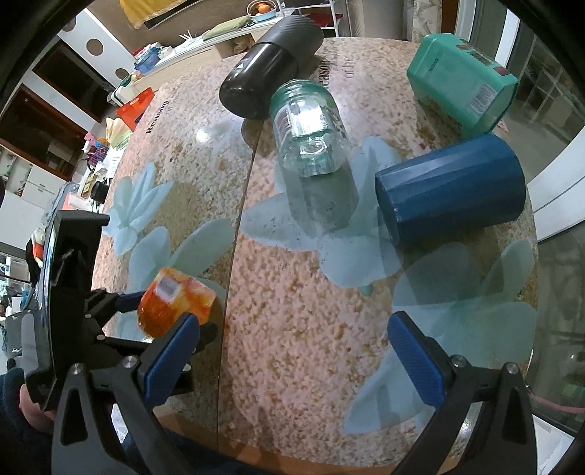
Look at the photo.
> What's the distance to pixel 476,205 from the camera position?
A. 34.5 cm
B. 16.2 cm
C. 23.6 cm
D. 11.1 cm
D. 11.1 cm
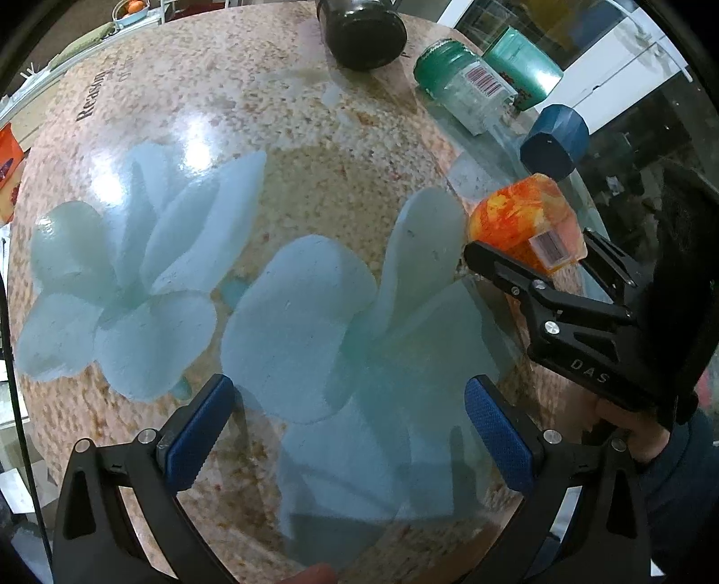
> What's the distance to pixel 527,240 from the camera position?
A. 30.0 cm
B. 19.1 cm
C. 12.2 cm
C. 12.2 cm
